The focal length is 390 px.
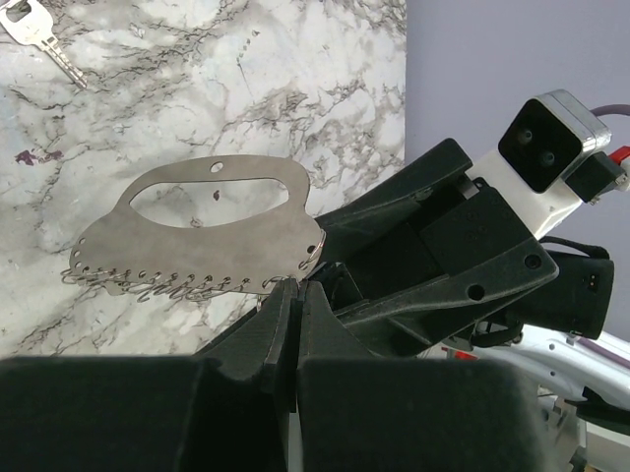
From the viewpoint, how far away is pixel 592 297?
23.8cm

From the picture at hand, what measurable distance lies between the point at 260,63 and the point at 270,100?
37 millimetres

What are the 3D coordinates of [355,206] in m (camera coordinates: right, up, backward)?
(0.020, 0.018, -0.203)

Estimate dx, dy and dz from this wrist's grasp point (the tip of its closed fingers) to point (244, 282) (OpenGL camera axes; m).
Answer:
(-0.026, 0.000, -0.022)

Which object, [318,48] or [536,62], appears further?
[536,62]

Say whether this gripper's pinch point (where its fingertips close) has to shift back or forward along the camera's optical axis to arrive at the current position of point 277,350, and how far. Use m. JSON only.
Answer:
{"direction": "back", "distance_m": 0.067}

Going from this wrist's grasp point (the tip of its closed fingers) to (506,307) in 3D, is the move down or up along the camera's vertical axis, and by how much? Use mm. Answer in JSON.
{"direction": "down", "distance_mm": 28}

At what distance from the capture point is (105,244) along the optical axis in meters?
0.20

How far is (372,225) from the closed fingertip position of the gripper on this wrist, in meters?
0.08

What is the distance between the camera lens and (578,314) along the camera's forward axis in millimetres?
240

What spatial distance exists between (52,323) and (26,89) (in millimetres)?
148

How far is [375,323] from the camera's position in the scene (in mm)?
183

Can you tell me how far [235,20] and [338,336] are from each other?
0.34m

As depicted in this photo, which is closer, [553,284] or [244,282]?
[244,282]

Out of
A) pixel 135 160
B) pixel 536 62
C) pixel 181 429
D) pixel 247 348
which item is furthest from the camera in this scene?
pixel 536 62

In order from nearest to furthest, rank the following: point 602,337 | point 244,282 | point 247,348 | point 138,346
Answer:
point 247,348
point 244,282
point 138,346
point 602,337

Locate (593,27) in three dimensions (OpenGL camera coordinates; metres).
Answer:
(0.380, 0.296, -0.529)

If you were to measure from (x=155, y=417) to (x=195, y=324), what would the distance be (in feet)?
1.17

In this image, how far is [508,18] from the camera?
57.3 cm

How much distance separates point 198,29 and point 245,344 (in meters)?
0.30

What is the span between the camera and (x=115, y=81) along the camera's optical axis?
261mm

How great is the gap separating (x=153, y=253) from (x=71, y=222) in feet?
0.35

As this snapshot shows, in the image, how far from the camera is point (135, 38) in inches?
10.53

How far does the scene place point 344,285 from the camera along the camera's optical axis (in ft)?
0.78

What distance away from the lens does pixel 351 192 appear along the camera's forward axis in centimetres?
57.7

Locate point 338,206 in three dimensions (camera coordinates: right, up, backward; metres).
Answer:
(0.028, 0.048, -0.551)

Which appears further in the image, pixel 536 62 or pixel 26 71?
pixel 536 62
